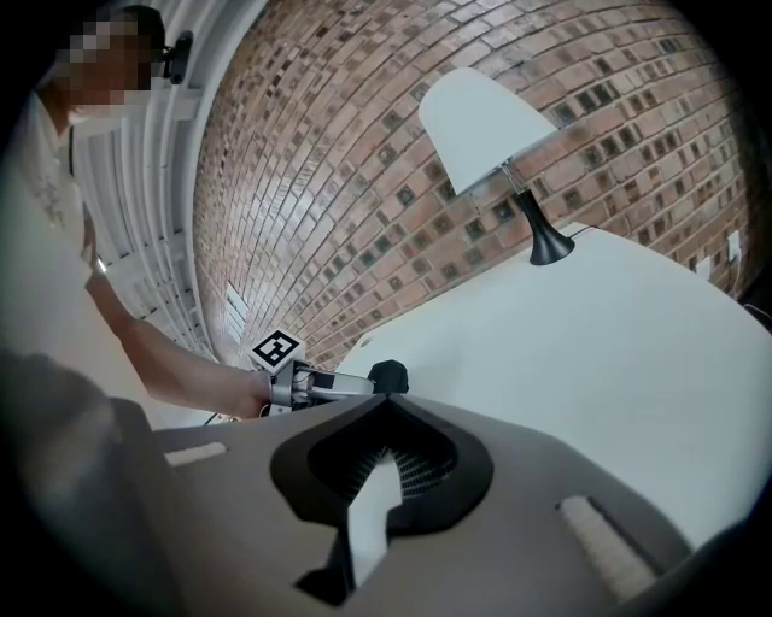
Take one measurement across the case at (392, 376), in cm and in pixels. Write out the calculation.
Real size ≈ 5.6 cm
Opposite edges: (368, 376), (407, 376)
Size in pixels = 407 - 368 = 39 px
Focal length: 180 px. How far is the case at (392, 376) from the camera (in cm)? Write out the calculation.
Depth = focal length · real size / size in pixels = 180 · 5.6 / 39 = 25.8 cm
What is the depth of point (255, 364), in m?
0.216
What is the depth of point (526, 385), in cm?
15.1
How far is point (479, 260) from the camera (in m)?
0.449
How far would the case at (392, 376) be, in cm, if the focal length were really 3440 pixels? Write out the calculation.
Depth = focal length · real size / size in pixels = 3440 · 5.6 / 39 = 493.9 cm
